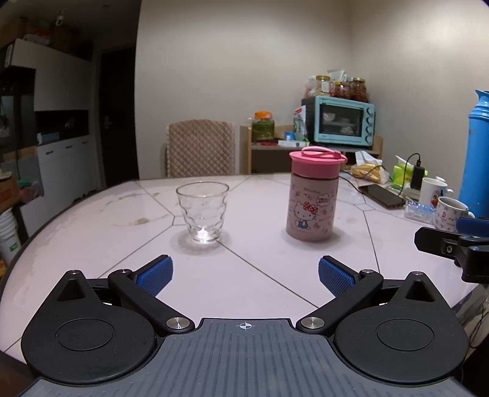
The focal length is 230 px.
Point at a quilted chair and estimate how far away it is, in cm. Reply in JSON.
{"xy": [200, 148], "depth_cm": 134.8}
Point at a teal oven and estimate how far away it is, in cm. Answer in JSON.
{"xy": [339, 125], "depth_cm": 129.9}
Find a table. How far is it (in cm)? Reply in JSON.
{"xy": [244, 268], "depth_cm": 30.5}
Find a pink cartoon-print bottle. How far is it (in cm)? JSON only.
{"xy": [312, 207], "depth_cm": 35.2}
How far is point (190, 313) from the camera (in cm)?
22.4
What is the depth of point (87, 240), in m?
0.352
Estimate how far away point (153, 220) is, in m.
0.445
